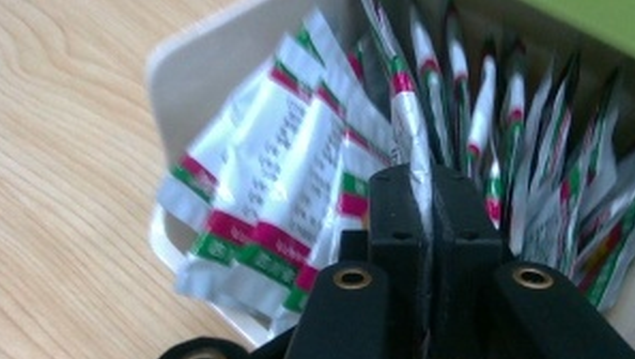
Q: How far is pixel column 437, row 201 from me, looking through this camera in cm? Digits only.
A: 9.0
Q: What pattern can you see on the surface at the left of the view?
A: Wood grain
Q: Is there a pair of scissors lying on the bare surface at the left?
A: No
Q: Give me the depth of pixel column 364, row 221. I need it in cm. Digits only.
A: 13.6
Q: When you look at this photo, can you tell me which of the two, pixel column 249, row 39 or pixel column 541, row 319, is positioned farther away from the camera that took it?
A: pixel column 249, row 39
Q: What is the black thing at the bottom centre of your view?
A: Your gripper
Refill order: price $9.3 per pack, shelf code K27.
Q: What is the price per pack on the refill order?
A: $9.3
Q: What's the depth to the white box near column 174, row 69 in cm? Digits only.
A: 13.3
